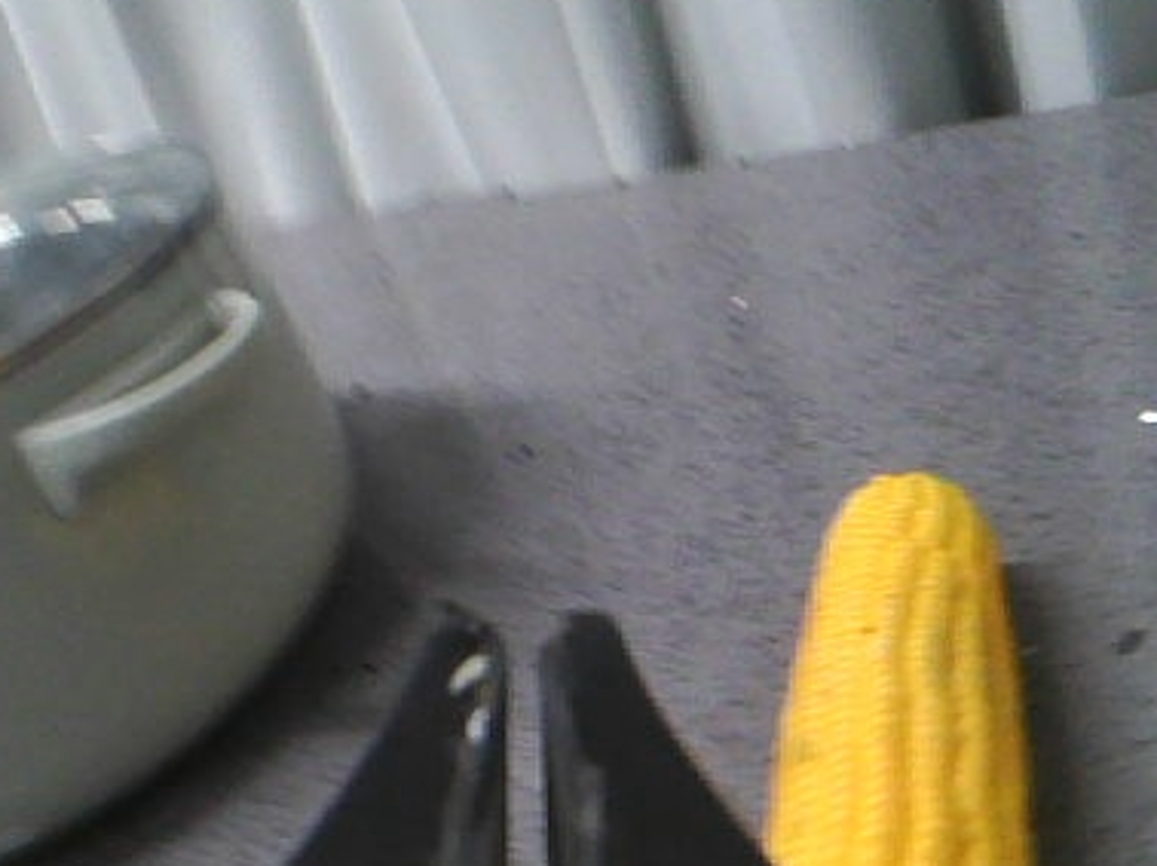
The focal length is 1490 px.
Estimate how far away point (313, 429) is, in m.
0.453
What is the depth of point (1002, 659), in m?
0.315
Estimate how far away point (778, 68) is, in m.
0.690
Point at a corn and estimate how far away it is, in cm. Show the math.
Position in the image: (898, 827)
Opposite edges: (776, 777), (1027, 759)
Span in the image = sqrt((1027 - 776)^2 + (777 - 759)^2) = 252 px
Actual span ≈ 4.8 cm
Distance = focal length * actual span / span in the image = 1490 * 4.8 / 252 = 28.4 cm
